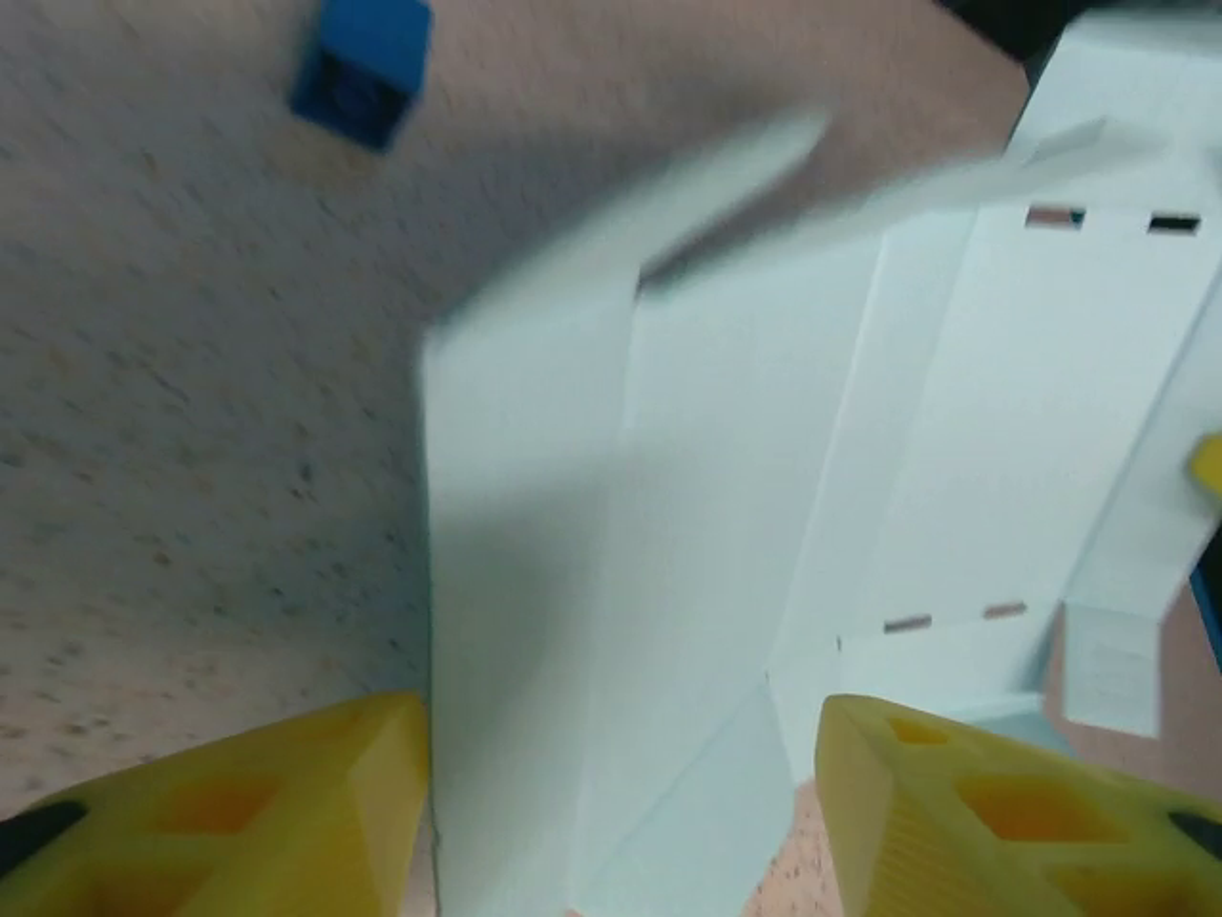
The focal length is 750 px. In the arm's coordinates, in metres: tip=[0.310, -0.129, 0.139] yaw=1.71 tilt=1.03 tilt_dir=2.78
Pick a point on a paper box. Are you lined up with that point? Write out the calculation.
Paper box: at (812, 467)
Where the gripper would land if it went straight down: (311, 737)
Error right in the picture ~ 0.083 m
Error up in the picture ~ 0.064 m
Picture right, in the arm's axes = (cos(yaw), sin(yaw)) = (cos(1.71), sin(1.71)) = (-0.139, 0.990)
Picture up, in the arm's axes = (-sin(yaw), cos(yaw)) = (-0.990, -0.139)
Move = error right * picture right + error up * picture up = 0.083 * (-0.139, 0.990) + 0.064 * (-0.990, -0.139) = (-0.075, 0.073) m
Target = tip + move = (0.310, -0.129) + (-0.075, 0.073) = (0.235, -0.056) m
Length of the move = sqrt((-0.075)**2 + 0.073**2) = 0.105 m
Lined up (within 0.02 m)? 0.105 >= 0.02, so no
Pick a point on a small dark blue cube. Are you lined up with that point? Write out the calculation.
Small dark blue cube: at (363, 77)
Where the gripper would land if it went straight down: (311, 737)
Error right in the picture ~ -0.023 m (as if seen from straight overhead; perspective puts the point's pixel right of the landing spot)
Error up in the picture ~ 0.183 m
Picture right, in the arm's axes = (cos(yaw), sin(yaw)) = (cos(1.71), sin(1.71)) = (-0.139, 0.990)
Picture up, in the arm's axes = (-sin(yaw), cos(yaw)) = (-0.990, -0.139)
Move = error right * picture right + error up * picture up = -0.023 * (-0.139, 0.990) + 0.183 * (-0.990, -0.139) = (-0.178, -0.048) m
Target = tip + move = (0.310, -0.129) + (-0.178, -0.048) = (0.132, -0.177) m
Length of the move = sqrt((-0.178)**2 + (-0.048)**2) = 0.184 m
Lined up (within 0.02 m)? 0.184 >= 0.02, so no
